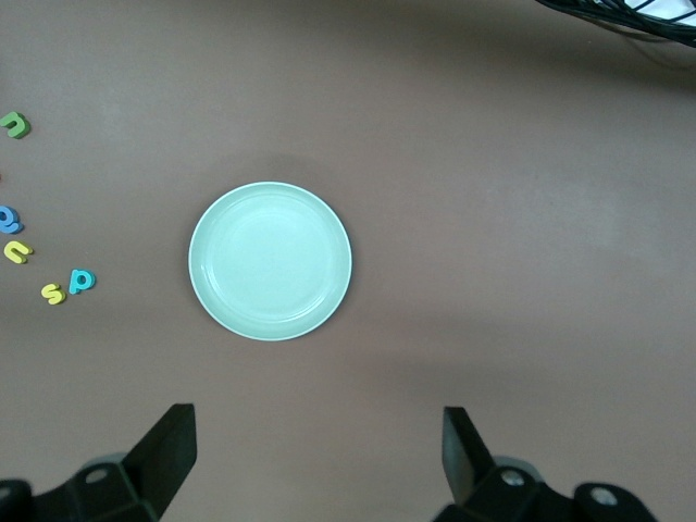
1. Guess how far the point at (655, 197) is from the lens. (in centimeters)
58.1
2. Please determine how far apart the green plate at (270, 262) and the point at (368, 201) are. (in centimeters)
14.8
3. depth of the green plate at (270, 262)
(in centimeters)
54.0
4. Estimate depth: the point at (92, 210). (in centimeters)
51.7
5. What's the z-distance of the point at (56, 431) from the camera? (in centimeters)
54.8
6. How far would I have to move to get from the point at (57, 315) to the point at (56, 431) in a straight line? (in centimeters)
15.6
7. how far between the point at (655, 197) and the point at (92, 210)
(in centimeters)
74.6
